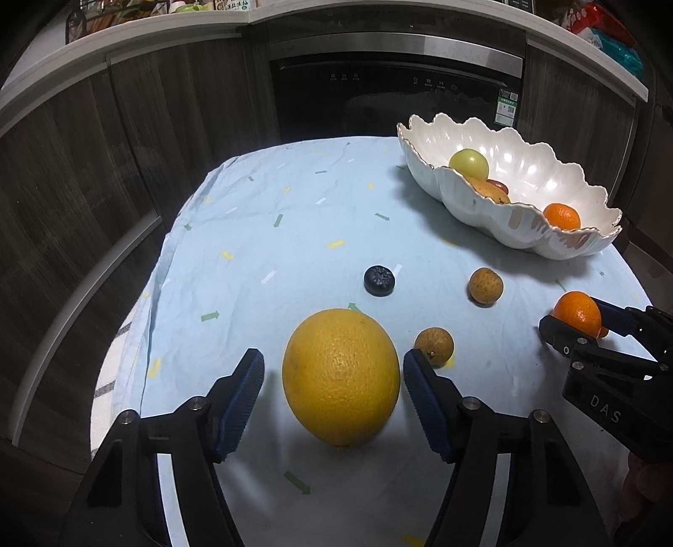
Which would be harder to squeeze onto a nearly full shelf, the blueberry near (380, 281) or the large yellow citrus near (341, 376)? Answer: the large yellow citrus
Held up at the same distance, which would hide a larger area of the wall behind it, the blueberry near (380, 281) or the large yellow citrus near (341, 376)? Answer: the large yellow citrus
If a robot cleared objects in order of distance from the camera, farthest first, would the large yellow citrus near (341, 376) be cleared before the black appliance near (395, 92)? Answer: no
